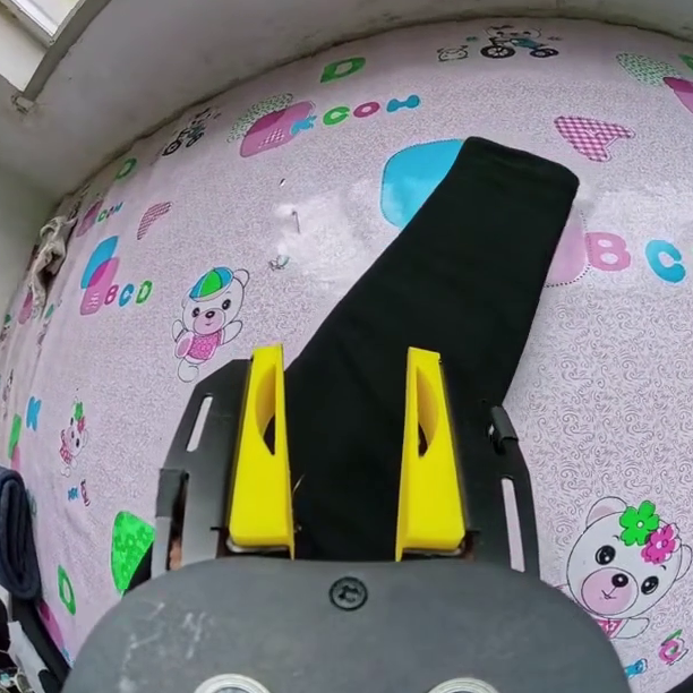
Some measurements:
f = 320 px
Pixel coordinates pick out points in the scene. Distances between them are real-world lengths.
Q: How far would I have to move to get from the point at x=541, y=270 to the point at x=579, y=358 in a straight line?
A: Around 169 mm.
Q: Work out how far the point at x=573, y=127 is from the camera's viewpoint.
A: 557 mm, roughly.
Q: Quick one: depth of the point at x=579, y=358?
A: Its depth is about 436 mm.
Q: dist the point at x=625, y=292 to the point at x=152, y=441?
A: About 1085 mm apart.
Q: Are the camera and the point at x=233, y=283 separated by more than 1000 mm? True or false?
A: False
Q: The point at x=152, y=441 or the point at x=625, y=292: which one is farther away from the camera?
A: The point at x=152, y=441 is more distant.
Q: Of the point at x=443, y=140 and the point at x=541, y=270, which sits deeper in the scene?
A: It would be the point at x=443, y=140.
